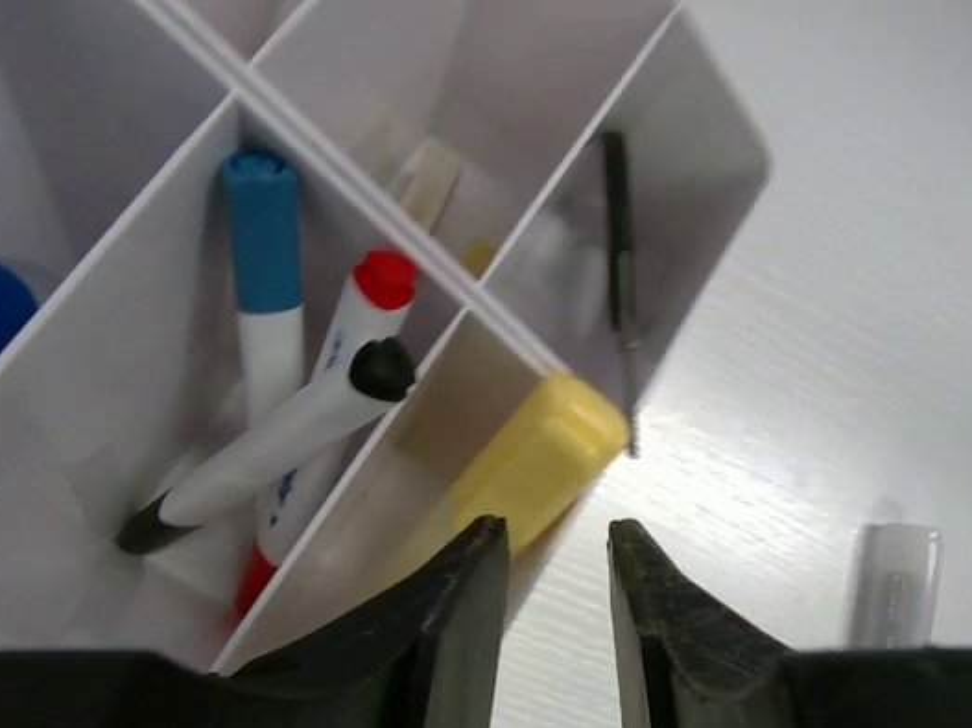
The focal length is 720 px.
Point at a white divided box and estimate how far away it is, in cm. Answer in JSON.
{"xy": [117, 391], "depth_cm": 14.5}
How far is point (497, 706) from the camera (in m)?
0.229
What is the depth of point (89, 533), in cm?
18.0
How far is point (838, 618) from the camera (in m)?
0.267
